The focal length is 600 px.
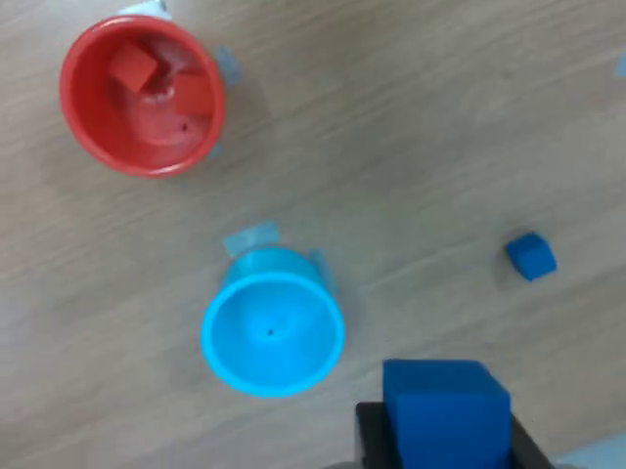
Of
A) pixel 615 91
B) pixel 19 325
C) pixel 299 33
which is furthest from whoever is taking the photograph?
pixel 19 325

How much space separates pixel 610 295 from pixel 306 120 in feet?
0.97

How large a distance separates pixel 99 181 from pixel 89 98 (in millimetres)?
83

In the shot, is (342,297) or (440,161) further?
(342,297)

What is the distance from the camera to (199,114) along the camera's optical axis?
0.42 meters

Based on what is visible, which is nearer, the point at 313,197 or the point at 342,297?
the point at 313,197

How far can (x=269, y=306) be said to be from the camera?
19.06 inches

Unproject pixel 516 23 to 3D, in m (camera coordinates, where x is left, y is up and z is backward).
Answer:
(-0.145, 0.150, -0.427)

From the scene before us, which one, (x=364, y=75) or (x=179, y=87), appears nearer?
(x=179, y=87)

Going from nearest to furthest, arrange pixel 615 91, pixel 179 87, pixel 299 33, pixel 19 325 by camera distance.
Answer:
pixel 179 87, pixel 299 33, pixel 615 91, pixel 19 325

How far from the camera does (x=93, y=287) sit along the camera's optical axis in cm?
47.4

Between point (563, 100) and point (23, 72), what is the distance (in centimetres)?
38.7

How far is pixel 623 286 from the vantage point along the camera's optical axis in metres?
0.51

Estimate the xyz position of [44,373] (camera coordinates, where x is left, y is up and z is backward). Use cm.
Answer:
(22.0, -11.3, -49.8)

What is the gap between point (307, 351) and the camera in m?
0.46

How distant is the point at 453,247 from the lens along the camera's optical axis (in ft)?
1.59

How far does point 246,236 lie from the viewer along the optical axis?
0.47 metres

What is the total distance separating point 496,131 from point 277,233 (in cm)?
18.4

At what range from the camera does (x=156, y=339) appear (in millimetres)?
494

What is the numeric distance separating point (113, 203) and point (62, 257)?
61 millimetres

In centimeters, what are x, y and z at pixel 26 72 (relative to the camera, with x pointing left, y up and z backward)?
(19.7, 11.3, -41.7)

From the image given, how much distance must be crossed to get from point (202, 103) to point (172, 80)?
38mm

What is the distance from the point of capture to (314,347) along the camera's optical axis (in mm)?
456
